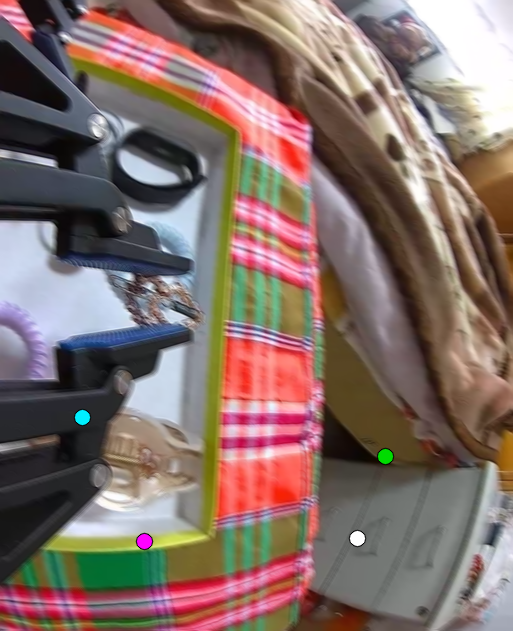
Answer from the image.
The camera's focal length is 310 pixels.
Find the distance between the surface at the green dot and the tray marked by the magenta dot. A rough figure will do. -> roughly 72 centimeters
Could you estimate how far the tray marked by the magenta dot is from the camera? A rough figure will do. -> roughly 12 centimeters
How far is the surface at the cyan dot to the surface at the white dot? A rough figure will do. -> roughly 76 centimeters
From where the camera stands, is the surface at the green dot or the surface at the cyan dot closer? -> the surface at the cyan dot
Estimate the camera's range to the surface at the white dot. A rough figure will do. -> roughly 56 centimeters
